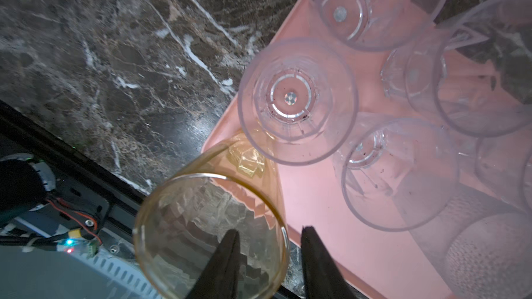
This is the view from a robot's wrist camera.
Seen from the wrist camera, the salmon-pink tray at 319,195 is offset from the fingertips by 6.3 cm to the right.
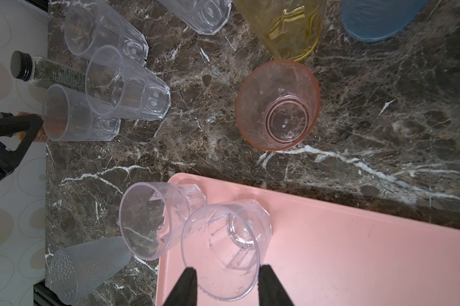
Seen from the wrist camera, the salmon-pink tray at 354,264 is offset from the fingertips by 13.9 cm to the right.
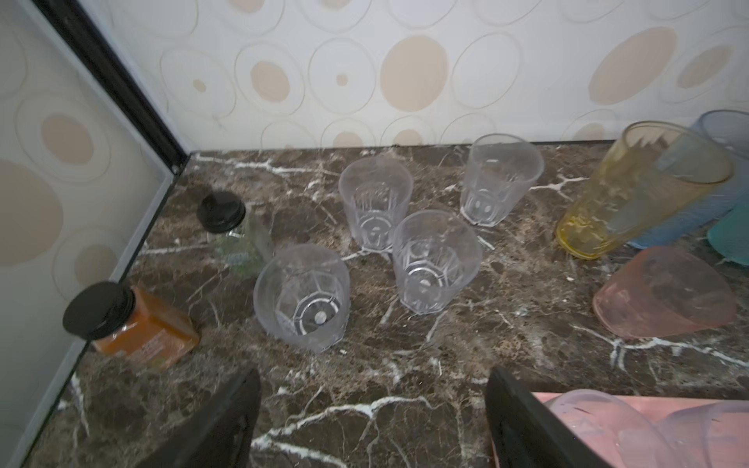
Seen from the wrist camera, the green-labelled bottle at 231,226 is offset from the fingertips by 13.6 cm to the left.
